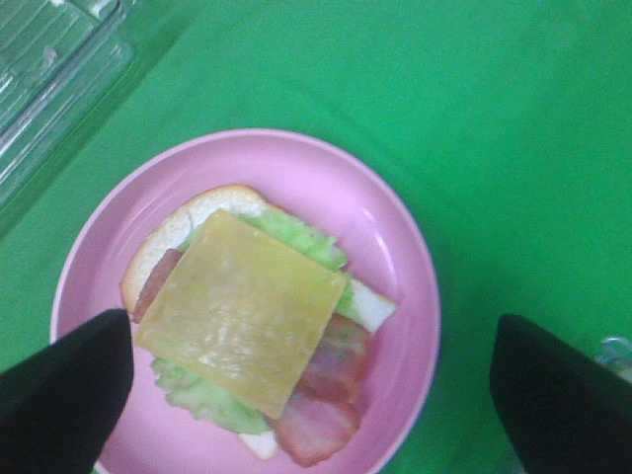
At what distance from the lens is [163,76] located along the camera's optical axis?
1.034ft

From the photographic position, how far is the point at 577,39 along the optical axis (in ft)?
1.160

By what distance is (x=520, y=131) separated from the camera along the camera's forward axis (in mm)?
338

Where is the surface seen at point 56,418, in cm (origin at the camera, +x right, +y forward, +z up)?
(-4.5, 8.7, -3.5)

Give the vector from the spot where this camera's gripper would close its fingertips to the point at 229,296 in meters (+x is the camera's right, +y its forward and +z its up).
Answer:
(-0.048, 0.152, -0.011)

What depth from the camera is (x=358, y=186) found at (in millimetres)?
297

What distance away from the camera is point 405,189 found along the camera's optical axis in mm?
322

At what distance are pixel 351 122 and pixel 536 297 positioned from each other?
16.5 centimetres

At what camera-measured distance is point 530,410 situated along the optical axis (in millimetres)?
105

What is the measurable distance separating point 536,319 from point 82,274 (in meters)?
0.273

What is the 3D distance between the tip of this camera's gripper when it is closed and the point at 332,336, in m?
0.154

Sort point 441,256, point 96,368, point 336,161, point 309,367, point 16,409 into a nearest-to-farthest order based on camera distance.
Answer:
point 16,409 < point 96,368 < point 309,367 < point 336,161 < point 441,256

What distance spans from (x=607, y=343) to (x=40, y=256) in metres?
0.353

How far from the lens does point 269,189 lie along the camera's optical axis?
30.2cm

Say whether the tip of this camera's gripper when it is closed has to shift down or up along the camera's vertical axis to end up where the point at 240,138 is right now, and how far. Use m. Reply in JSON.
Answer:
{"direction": "up", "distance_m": 0.078}

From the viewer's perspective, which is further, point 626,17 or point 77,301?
point 626,17

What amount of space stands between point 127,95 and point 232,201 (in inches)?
3.93

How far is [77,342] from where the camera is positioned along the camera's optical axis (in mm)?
97

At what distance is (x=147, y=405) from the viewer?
277 mm

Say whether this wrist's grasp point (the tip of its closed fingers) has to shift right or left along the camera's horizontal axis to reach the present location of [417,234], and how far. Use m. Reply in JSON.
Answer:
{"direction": "right", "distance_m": 0.058}

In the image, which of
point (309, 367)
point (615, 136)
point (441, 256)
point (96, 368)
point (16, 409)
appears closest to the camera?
point (16, 409)

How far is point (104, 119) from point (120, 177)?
38 mm

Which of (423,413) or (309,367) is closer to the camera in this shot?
(309,367)

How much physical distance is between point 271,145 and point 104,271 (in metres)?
0.118

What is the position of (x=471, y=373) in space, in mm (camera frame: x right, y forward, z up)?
(96, 307, -95)

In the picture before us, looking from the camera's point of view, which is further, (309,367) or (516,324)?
(309,367)

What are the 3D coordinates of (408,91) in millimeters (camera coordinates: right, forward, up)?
(62, 333, 86)
